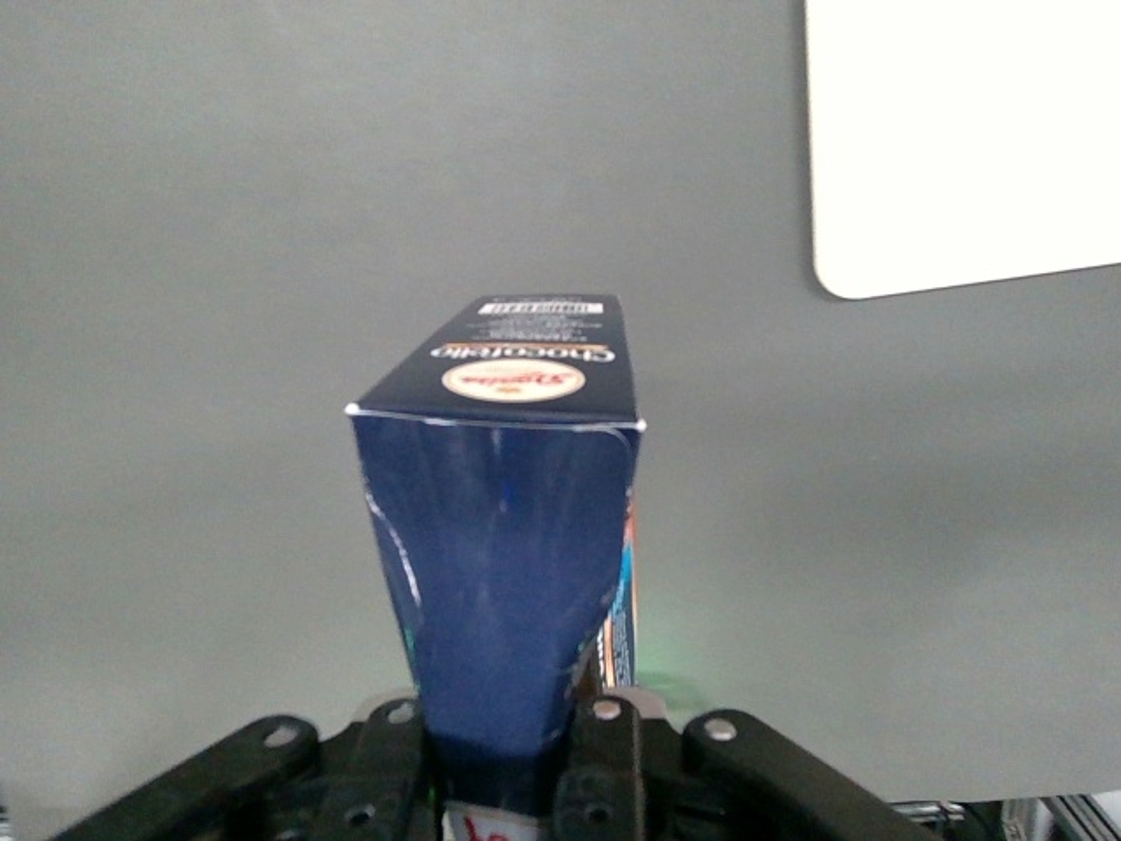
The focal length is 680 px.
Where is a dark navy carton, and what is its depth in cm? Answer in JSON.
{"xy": [500, 437], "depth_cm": 8.2}
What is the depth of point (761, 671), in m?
0.66
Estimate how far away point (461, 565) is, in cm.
9.3
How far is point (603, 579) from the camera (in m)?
0.10
